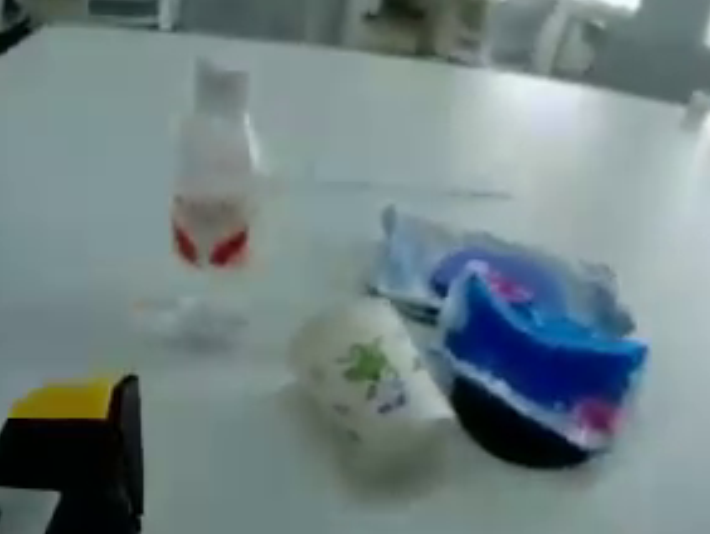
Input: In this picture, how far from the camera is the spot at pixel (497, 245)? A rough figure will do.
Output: 0.47 meters.
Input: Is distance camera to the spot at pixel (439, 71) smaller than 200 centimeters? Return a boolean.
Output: True
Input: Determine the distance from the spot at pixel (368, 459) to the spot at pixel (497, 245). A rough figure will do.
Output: 0.27 meters.
